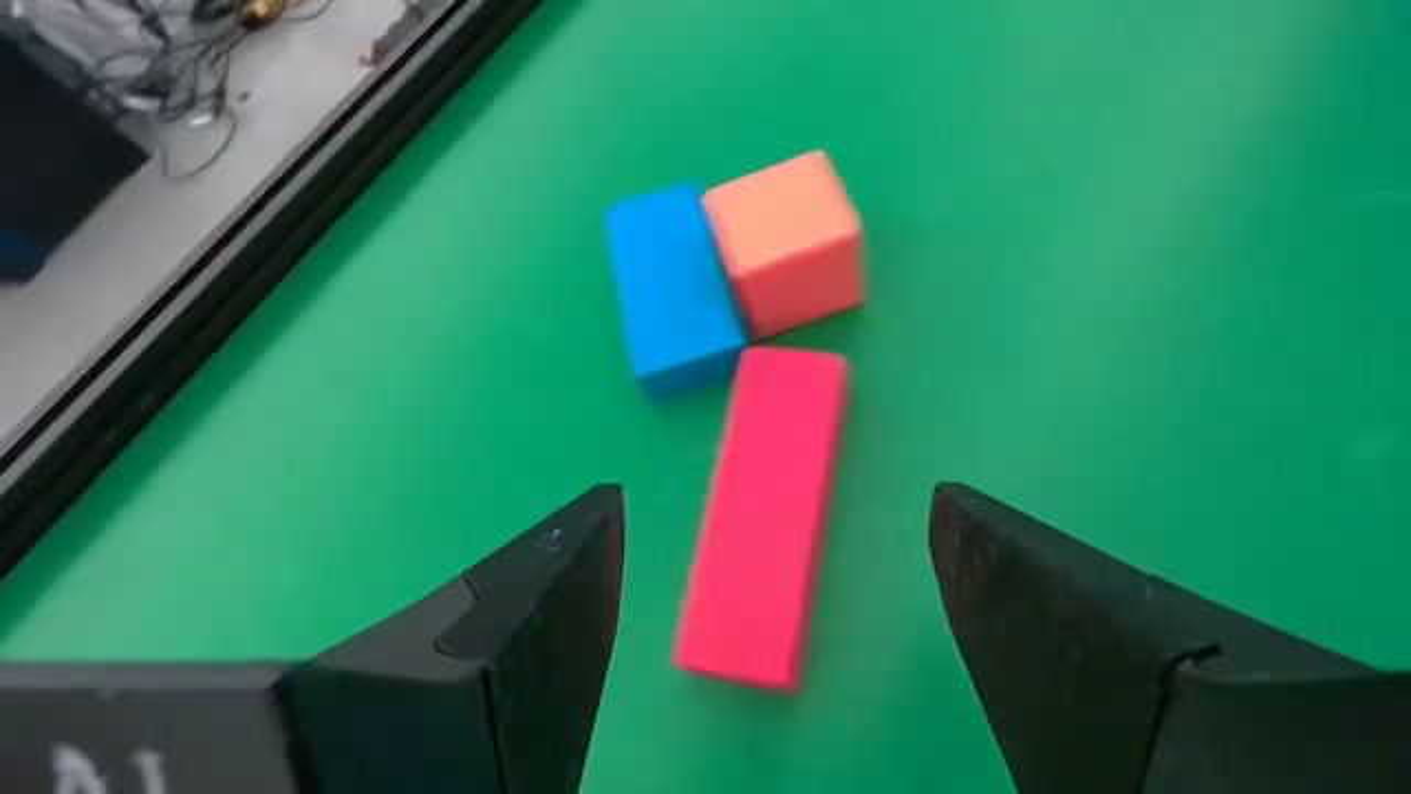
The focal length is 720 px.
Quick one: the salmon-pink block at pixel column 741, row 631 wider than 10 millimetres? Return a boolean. true
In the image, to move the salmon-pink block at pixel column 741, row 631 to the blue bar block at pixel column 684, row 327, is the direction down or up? up
